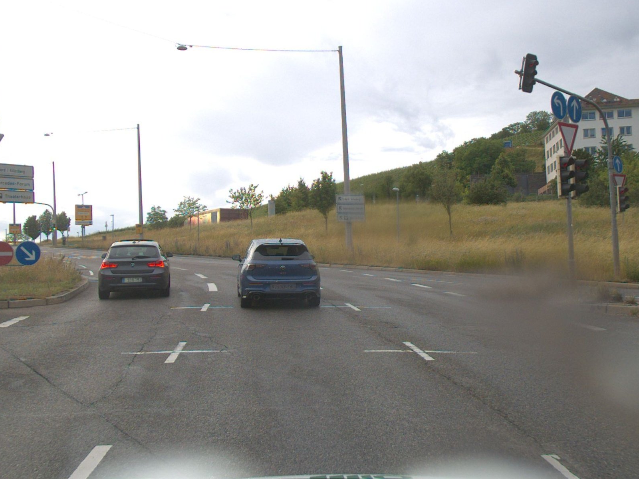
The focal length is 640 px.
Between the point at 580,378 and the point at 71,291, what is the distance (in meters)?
14.3

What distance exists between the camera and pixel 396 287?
65.1 ft

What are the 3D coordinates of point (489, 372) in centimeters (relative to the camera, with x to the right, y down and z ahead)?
(192, 143, 728)

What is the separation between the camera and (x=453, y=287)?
64.8 ft

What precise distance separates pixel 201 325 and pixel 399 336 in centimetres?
383

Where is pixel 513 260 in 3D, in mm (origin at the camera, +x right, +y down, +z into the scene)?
(7436, 777, 24588)

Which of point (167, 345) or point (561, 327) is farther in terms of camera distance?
point (561, 327)

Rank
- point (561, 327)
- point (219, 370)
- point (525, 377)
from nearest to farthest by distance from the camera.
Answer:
point (525, 377) → point (219, 370) → point (561, 327)

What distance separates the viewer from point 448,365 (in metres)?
7.77

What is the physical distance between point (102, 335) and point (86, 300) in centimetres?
664

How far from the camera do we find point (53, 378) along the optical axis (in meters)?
7.41

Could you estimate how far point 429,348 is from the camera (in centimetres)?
889

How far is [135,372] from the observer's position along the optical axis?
773 cm

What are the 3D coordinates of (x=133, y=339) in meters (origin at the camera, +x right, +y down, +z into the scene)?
(-2.90, 1.49, 10.11)

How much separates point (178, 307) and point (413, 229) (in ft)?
129

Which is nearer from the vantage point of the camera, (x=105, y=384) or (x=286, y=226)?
(x=105, y=384)

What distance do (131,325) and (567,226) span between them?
119 ft

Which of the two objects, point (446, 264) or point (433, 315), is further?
point (446, 264)

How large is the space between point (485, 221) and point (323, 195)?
1361 cm

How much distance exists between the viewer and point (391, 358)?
8210 millimetres

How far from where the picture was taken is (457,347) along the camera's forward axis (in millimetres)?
8885

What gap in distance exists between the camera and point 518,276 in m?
24.0

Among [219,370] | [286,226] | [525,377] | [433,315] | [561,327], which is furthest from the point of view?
[286,226]
